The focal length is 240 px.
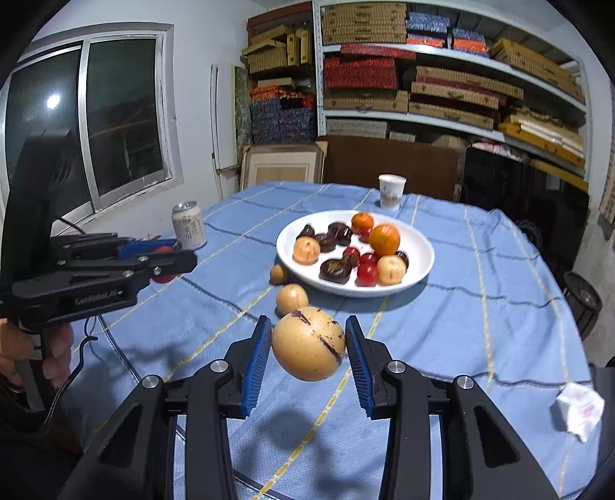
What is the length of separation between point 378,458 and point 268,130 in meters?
1.89

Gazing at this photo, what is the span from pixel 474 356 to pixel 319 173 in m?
1.39

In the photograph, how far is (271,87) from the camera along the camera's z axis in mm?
1407

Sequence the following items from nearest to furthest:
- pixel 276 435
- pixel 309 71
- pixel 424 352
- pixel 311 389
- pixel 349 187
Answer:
pixel 276 435 → pixel 311 389 → pixel 424 352 → pixel 349 187 → pixel 309 71

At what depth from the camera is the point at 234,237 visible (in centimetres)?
47.9

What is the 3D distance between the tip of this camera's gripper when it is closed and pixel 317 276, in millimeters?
214

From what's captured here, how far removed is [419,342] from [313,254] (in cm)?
19.8

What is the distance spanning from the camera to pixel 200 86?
1.12 m

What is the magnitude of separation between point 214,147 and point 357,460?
5.756 ft

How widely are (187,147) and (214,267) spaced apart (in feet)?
4.26

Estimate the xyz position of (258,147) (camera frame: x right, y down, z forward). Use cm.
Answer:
(-36.9, -84.1, 156.0)

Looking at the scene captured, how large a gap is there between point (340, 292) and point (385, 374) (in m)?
0.21

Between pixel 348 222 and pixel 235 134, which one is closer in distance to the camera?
pixel 348 222

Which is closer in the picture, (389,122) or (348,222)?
(348,222)

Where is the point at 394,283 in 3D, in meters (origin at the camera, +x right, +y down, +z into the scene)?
(0.116, 0.029, 0.308)

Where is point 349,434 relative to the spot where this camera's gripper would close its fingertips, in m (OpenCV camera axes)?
(0.033, 0.111, 0.032)

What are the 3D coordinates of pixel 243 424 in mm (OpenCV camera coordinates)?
(-59, 144, 169)

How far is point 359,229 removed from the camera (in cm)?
44.3

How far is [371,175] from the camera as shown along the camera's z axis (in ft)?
4.40

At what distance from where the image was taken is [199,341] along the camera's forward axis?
0.827 feet

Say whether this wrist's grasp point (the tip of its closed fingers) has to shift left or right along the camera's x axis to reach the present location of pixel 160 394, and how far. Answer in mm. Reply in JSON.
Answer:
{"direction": "left", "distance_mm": 51}

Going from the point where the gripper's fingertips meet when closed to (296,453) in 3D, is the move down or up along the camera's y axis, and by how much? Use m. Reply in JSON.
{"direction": "down", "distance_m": 0.120}

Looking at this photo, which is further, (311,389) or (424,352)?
(424,352)

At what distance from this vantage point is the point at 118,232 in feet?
3.32

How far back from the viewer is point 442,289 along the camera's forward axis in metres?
0.32

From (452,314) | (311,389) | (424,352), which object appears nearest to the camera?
(311,389)

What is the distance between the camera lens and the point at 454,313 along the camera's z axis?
0.27 m
